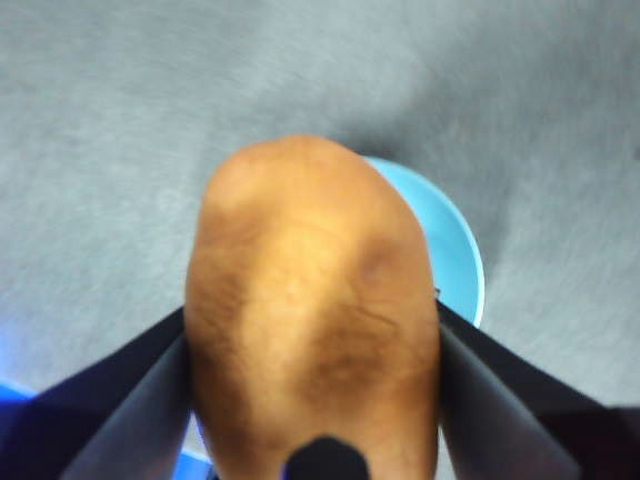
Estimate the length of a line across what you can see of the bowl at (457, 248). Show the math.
True span ~ 7.5 cm
Opposite edges: (404, 167), (481, 314)
Span in pixels = sqrt((481 - 404)**2 + (314 - 167)**2) = 166 px
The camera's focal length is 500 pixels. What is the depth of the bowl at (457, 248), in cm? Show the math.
Distance from the camera = focal length * true span / span in pixels = 500 * 7.5 / 166 = 22.6 cm
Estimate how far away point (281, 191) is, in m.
0.095
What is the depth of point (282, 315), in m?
0.087
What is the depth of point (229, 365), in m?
0.090
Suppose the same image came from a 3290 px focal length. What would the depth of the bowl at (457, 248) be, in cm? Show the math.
Distance from the camera = focal length * true span / span in pixels = 3290 * 7.5 / 166 = 148.6 cm
